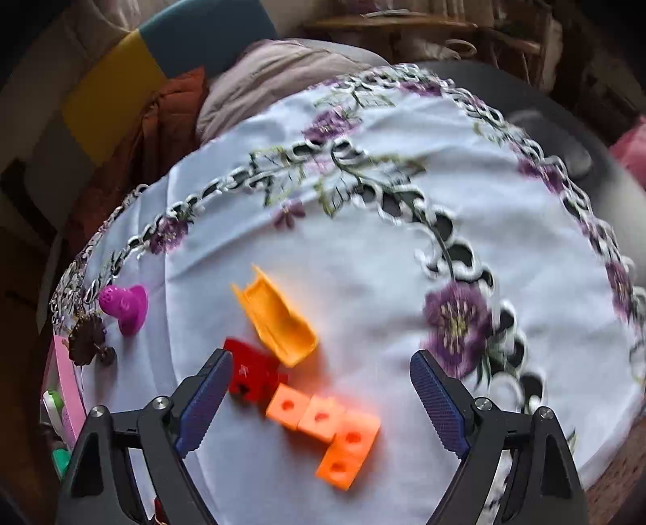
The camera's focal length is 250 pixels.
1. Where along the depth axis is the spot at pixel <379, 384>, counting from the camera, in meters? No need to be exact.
0.13m.
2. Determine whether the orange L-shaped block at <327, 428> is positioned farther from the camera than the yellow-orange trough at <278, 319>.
No.
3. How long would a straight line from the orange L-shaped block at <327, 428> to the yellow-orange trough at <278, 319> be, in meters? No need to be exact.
0.07m.
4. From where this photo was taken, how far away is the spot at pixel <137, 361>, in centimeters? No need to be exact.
18cm.
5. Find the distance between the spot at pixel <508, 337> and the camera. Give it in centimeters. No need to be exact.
12cm.
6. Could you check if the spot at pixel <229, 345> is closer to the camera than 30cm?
Yes.
